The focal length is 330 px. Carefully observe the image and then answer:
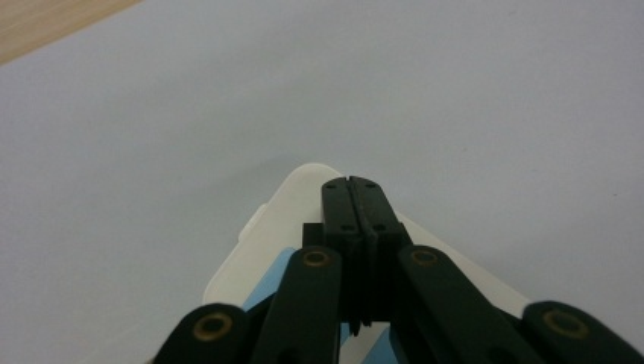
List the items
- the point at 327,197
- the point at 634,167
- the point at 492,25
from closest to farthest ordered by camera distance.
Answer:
the point at 327,197 → the point at 634,167 → the point at 492,25

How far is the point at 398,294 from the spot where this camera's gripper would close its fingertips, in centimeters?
4.5

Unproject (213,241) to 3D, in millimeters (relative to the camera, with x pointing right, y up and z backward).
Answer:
(-49, -27, -148)

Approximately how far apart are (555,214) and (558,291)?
31mm

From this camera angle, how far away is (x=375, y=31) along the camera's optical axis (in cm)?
16.4

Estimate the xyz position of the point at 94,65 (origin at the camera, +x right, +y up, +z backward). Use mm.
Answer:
(-124, 64, -179)

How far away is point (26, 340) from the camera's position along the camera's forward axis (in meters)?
0.147

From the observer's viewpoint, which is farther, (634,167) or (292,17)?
(292,17)

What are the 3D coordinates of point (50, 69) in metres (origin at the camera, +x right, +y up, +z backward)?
(-0.151, 0.063, -0.181)

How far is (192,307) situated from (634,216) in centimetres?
18.7

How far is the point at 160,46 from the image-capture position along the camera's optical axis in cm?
17.7

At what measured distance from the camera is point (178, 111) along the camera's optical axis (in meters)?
0.166

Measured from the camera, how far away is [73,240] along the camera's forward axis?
0.156m

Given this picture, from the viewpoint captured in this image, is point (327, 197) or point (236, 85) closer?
point (327, 197)

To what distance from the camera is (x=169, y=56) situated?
0.175 meters

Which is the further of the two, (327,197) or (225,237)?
(225,237)

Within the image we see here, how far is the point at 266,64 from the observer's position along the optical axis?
6.57 inches

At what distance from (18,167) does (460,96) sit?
0.223 m

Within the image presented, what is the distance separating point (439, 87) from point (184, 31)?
0.449 ft

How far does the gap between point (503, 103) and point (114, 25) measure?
209mm

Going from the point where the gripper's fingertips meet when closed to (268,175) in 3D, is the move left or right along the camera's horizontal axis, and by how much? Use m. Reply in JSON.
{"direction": "left", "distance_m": 0.035}

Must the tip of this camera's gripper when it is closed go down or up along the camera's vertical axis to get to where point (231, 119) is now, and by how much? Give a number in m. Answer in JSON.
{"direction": "up", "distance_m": 0.039}

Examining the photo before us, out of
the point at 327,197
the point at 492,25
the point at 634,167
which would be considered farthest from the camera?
the point at 492,25

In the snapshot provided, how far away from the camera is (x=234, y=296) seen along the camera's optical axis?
112mm

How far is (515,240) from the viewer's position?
135 mm

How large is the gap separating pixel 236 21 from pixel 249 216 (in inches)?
4.14

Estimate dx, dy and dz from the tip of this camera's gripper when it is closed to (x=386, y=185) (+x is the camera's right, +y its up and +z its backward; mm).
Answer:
(19, 6, -32)
